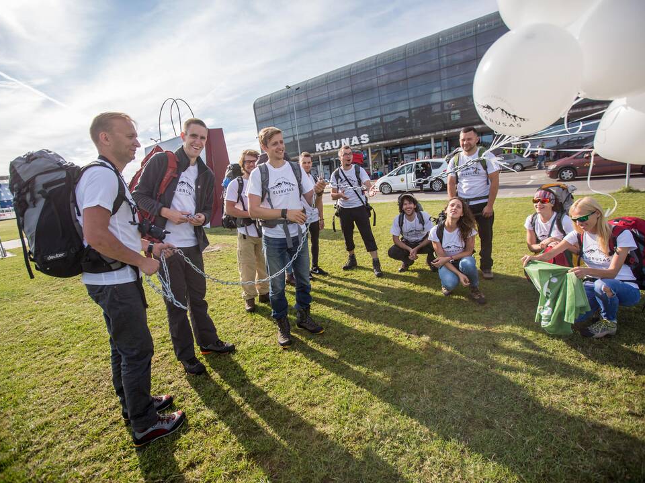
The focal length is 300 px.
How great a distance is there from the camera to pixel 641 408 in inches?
75.7

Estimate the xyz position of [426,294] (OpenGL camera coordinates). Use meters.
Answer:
(1.36, -0.69, -3.89)

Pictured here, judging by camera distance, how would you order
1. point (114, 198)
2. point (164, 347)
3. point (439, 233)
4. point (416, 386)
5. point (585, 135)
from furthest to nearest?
point (439, 233) → point (164, 347) → point (585, 135) → point (416, 386) → point (114, 198)

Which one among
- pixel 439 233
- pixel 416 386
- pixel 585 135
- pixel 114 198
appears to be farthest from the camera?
pixel 439 233

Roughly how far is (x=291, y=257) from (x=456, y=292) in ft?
7.26

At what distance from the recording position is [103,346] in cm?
346

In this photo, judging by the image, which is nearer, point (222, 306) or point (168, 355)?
point (168, 355)

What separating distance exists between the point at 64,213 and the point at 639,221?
4.54m

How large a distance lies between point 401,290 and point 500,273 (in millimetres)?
1506

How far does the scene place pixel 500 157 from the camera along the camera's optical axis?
3.81 m

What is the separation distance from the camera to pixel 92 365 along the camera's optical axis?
3.09 meters

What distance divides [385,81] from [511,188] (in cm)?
2448

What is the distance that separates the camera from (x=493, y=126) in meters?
2.50

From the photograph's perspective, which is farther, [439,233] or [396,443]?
[439,233]

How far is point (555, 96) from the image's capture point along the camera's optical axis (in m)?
2.09

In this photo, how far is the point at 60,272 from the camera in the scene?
173 cm

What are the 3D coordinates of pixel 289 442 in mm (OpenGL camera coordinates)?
(-221, -1332, -1972)

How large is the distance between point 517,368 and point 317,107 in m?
39.3

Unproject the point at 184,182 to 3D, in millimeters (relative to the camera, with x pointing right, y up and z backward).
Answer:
(-1245, 529, -2679)

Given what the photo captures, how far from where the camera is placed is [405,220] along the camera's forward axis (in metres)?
4.64

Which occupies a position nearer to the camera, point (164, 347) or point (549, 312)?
point (549, 312)

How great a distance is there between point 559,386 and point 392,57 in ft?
117

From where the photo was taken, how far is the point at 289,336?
3.13 metres
